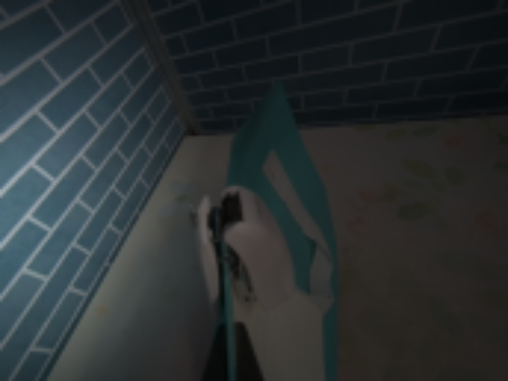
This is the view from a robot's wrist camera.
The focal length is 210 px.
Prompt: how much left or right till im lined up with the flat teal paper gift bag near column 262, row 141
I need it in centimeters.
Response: Right by 2.7 centimetres

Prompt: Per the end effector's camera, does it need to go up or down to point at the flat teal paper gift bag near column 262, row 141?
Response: Up

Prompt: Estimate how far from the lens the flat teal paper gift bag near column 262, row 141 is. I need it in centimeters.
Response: 18.0 centimetres

